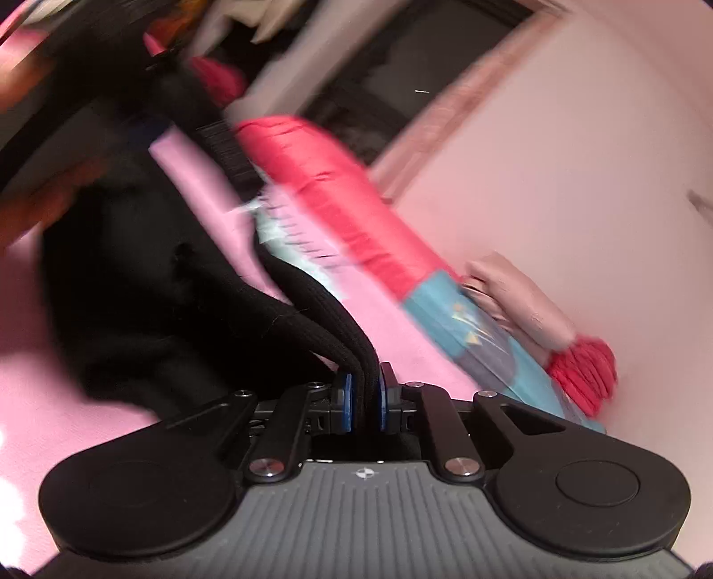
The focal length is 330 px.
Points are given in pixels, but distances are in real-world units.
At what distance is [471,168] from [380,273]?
0.85 metres

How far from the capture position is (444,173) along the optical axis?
1.45 m

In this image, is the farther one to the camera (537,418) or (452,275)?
(452,275)

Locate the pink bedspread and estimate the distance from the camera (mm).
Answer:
(401,339), 377 mm

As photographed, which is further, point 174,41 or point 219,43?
point 219,43

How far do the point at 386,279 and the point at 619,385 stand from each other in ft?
4.17

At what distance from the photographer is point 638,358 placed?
3.779 ft

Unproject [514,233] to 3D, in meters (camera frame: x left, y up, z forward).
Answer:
(-0.663, 0.249, 1.355)

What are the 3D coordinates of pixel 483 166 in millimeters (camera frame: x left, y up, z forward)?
(-543, 558, 1382)

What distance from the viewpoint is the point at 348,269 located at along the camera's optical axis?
1.386 feet

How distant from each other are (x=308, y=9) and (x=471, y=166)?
1365 millimetres

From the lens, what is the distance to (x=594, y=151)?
3.864ft

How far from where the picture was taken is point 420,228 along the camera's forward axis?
1512 mm

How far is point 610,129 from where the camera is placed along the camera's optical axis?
1128 millimetres

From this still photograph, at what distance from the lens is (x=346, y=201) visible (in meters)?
0.96

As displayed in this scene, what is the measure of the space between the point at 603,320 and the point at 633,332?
185 mm

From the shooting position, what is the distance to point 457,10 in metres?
1.51

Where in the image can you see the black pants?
(339, 330)

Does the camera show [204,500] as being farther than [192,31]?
No
